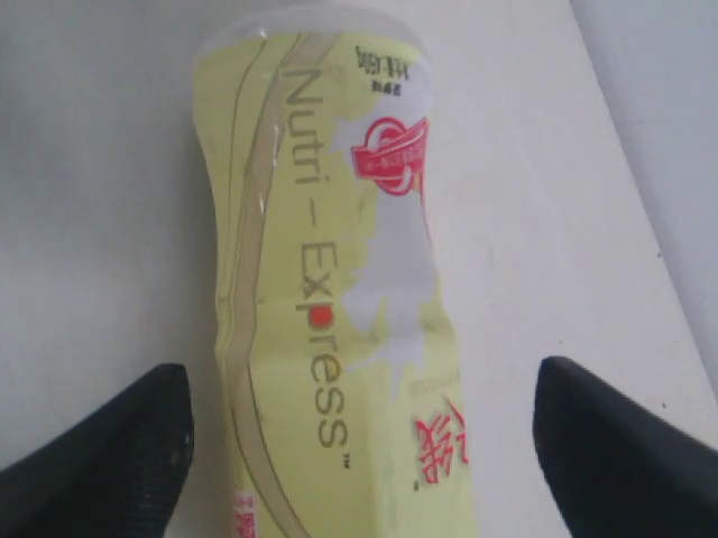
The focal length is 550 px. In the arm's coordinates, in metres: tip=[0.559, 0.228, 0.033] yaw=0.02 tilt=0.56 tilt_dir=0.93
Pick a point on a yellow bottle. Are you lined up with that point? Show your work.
Yellow bottle: at (327, 281)
Where the gripper would land: (364, 402)
Offset right in the picture: about -0.007 m
Offset up in the picture: about 0.026 m
Picture right, in the arm's axes = (cos(yaw), sin(yaw)) = (cos(0.02), sin(0.02)) = (1.000, 0.020)
Picture up, in the arm's axes = (-sin(yaw), cos(yaw)) = (-0.020, 1.000)
Move = offset right * picture right + offset up * picture up = -0.007 * (1.000, 0.020) + 0.026 * (-0.020, 1.000) = (-0.008, 0.026) m
Target = tip + move = (0.559, 0.228) + (-0.008, 0.026) = (0.551, 0.254) m
Length of the move = sqrt((-0.008)^2 + 0.026^2) = 0.027 m
Lined up (within 0.02 m)? 0.027 >= 0.02, so no
